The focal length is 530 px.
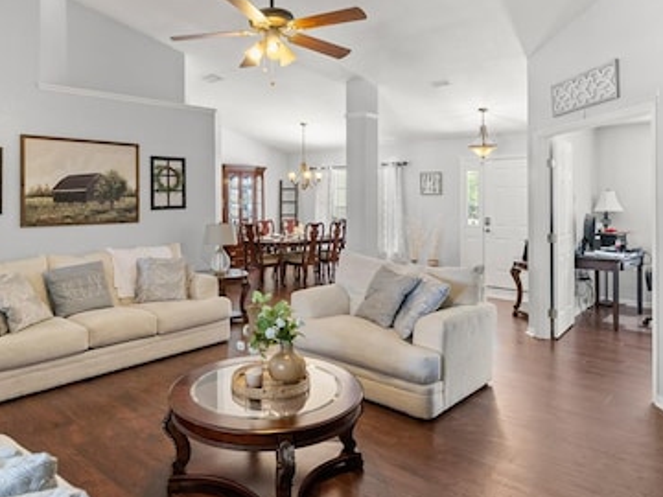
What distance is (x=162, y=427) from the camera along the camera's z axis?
10.0 ft

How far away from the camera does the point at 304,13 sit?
5.06m

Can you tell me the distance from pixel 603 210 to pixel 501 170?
2.22 metres

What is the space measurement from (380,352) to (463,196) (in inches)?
232

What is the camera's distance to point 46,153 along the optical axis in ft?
15.2

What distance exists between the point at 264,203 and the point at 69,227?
6696 millimetres

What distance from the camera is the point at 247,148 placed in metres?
10.9

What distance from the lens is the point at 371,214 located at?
23.2ft

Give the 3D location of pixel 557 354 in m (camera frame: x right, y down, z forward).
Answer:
(1.92, 0.88, 4.89)

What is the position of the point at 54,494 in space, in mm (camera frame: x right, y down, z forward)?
(-524, 458, 1022)

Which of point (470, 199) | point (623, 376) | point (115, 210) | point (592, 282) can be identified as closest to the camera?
point (623, 376)

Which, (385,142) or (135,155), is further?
(385,142)

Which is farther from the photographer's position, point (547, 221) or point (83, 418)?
point (547, 221)

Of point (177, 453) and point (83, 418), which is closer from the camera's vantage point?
point (177, 453)

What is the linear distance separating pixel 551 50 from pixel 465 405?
3177 mm

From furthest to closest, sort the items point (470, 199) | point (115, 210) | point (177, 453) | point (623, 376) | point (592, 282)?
1. point (470, 199)
2. point (592, 282)
3. point (115, 210)
4. point (623, 376)
5. point (177, 453)

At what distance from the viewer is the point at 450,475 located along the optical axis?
2.83 meters

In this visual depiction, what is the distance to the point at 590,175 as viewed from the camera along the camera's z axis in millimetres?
6757

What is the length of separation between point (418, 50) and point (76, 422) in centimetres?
468

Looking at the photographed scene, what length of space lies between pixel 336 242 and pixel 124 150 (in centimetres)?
443

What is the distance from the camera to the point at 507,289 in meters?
8.30

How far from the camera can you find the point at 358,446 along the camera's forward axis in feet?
10.2

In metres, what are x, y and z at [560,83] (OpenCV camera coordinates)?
(1.97, -1.44, 4.65)
